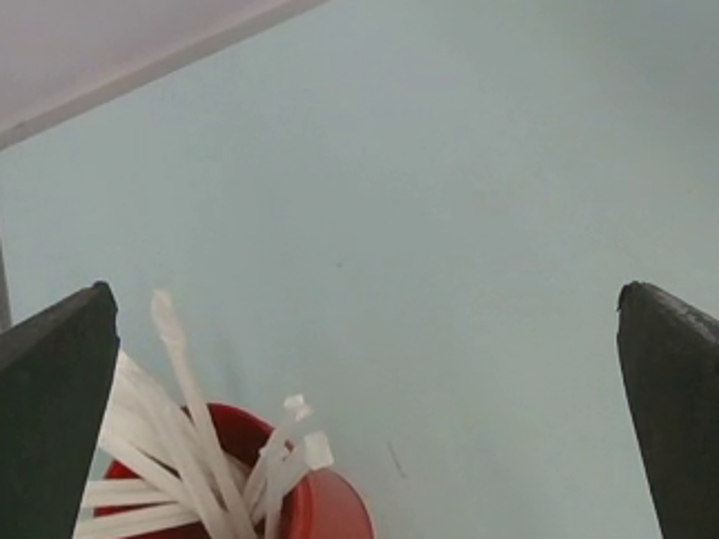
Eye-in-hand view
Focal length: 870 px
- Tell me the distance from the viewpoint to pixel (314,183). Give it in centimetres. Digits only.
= 65.7
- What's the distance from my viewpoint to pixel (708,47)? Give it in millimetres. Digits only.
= 623
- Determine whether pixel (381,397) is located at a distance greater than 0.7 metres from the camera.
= no
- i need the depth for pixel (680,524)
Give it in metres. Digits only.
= 0.122
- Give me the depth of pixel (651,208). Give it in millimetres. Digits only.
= 584
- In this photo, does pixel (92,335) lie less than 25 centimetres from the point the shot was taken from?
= yes
